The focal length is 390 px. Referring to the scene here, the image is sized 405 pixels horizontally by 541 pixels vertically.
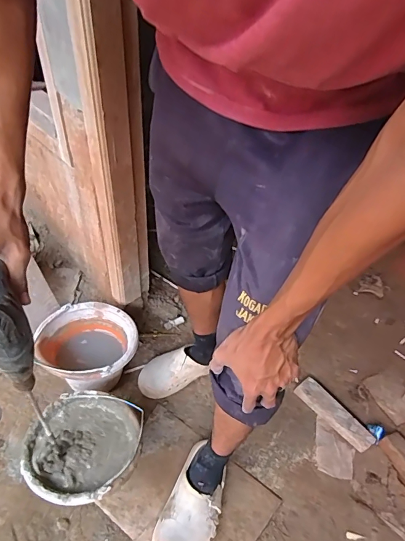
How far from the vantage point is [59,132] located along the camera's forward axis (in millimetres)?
911

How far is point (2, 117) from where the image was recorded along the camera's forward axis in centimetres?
44.8

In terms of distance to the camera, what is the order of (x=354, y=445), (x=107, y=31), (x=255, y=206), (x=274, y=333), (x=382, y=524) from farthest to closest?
1. (x=354, y=445)
2. (x=382, y=524)
3. (x=107, y=31)
4. (x=255, y=206)
5. (x=274, y=333)

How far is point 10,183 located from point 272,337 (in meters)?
0.364

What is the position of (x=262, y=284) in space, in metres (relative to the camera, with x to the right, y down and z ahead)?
(0.077, 0.024, 0.530)

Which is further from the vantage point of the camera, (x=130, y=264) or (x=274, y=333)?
(x=130, y=264)

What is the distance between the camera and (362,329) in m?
1.283

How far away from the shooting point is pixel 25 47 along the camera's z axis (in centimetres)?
44.6

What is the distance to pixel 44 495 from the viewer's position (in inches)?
26.91

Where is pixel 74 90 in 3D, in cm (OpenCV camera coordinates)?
(-24.3, -32.3, 79.3)

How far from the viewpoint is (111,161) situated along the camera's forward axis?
83.7 centimetres

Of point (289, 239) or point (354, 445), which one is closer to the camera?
point (289, 239)

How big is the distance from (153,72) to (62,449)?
72.0cm

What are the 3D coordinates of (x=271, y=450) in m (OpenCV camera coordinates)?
(0.180, 0.468, 0.957)

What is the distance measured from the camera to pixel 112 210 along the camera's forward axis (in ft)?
2.974

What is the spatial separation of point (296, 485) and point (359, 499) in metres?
0.158

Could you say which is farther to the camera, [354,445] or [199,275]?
[354,445]

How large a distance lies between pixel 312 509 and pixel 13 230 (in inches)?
34.95

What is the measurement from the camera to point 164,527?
752 mm

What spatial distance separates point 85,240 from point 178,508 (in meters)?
0.730

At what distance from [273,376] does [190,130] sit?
351 mm

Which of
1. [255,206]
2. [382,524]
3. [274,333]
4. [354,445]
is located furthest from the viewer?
[354,445]

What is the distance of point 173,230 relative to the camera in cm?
72.0
